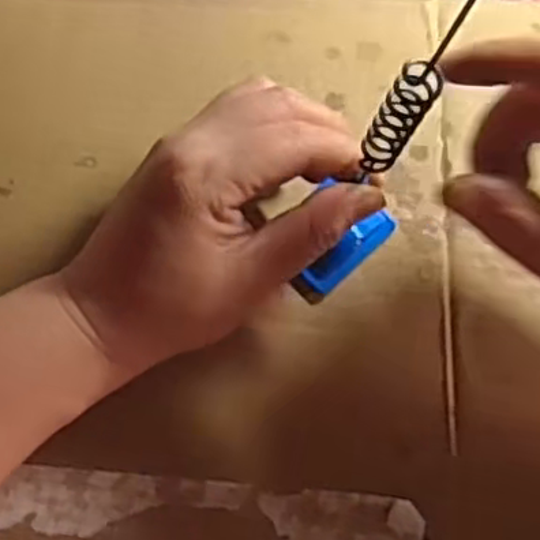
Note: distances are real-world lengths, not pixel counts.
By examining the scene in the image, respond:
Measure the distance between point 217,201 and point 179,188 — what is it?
1.3cm

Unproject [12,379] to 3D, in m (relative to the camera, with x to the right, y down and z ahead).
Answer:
(-0.089, 0.038, 0.283)

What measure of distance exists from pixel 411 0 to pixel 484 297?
14.1cm

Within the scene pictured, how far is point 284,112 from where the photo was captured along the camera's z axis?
29.5 cm

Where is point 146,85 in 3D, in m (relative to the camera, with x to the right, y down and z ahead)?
(-0.056, -0.084, 0.370)

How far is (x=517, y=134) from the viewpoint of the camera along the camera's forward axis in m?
0.276

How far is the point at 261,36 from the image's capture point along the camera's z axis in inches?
14.92

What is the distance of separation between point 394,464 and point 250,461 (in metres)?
0.054

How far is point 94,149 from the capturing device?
358mm

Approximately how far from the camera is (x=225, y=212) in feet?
0.923

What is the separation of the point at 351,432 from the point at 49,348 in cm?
12.2

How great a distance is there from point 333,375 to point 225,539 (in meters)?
0.074

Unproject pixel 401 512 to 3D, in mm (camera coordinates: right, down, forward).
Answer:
(47, 88, 330)

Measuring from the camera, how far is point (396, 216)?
0.360 m

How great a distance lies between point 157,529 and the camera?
12.67 inches

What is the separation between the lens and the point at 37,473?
0.324 metres

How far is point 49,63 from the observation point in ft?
1.200

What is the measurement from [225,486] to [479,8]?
0.241 m
